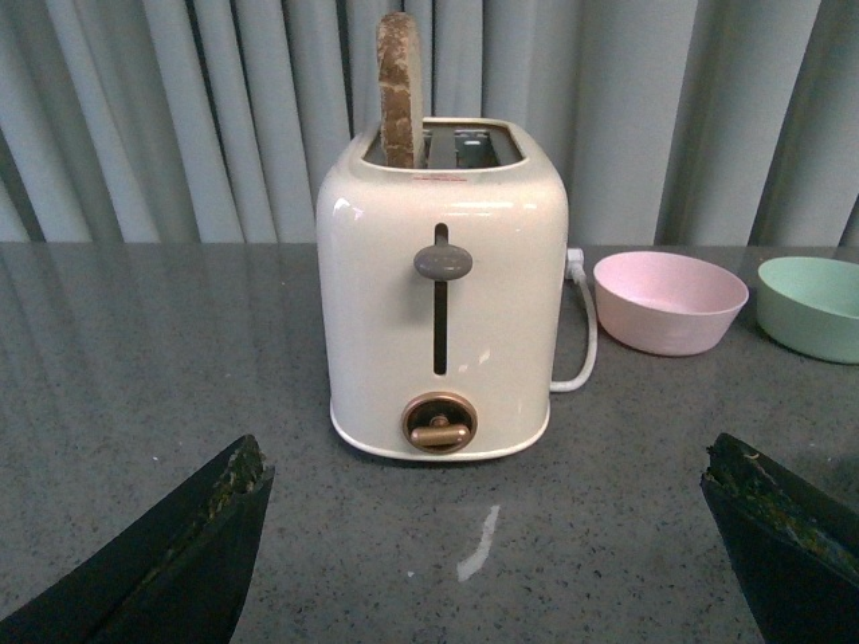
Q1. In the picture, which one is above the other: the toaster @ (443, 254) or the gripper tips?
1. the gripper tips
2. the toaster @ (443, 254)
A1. 2

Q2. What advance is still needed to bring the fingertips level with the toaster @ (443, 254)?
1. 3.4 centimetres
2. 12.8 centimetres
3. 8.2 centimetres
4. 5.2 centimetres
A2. 2

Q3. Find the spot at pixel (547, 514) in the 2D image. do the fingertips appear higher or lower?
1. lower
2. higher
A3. 2

